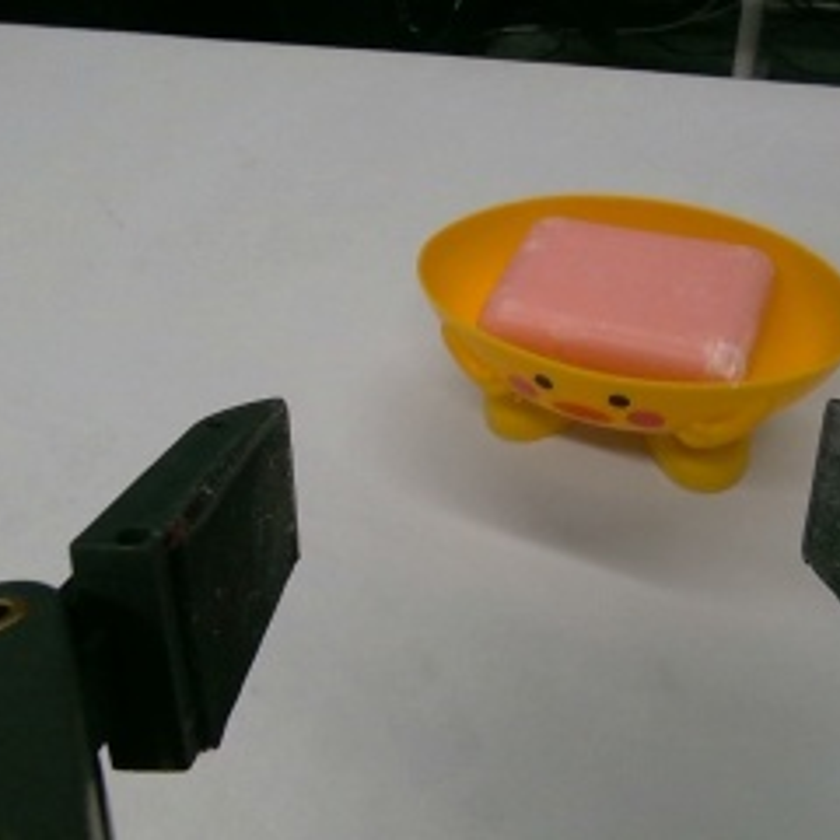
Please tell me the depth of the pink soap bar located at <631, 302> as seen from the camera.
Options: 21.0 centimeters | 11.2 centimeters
21.0 centimeters
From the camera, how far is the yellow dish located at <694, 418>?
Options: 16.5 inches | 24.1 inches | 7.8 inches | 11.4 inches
7.8 inches
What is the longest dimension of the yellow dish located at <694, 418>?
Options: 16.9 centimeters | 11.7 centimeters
11.7 centimeters
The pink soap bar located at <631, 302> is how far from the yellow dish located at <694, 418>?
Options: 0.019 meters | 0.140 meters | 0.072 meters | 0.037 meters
0.037 meters
